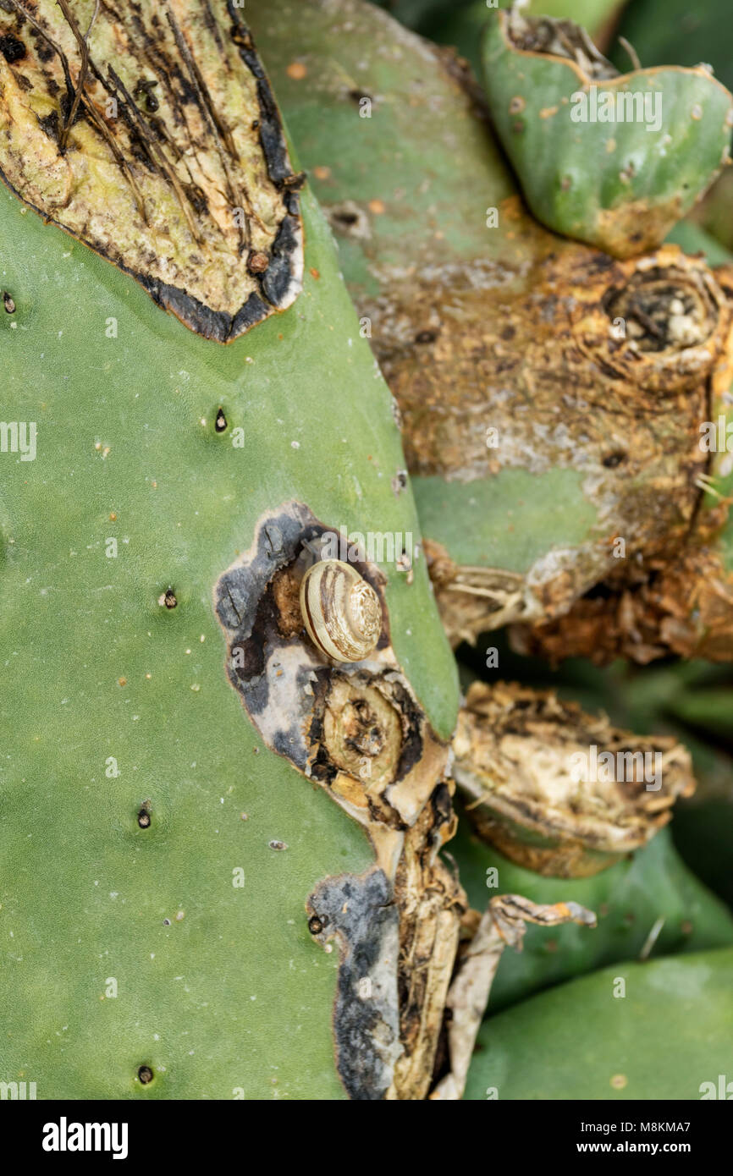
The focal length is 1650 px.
[request] Distance of the snail shell located at (340, 611) from the lens?
[reply] about 24.3 centimetres
[request] So is the spot at pixel (10, 640) further from the camera than 13 centimetres, would you say?
[reply] yes
[request] nearer the camera? the spot at pixel (267, 848) or the spot at pixel (576, 342)
[reply] the spot at pixel (267, 848)
[request] How far is the spot at pixel (434, 519) from me, looking through this camera?
[reply] about 30.3 centimetres
[request] Let me check the distance from the spot at pixel (267, 848) to the snail shell located at (340, 611).
[reply] about 3.8 centimetres
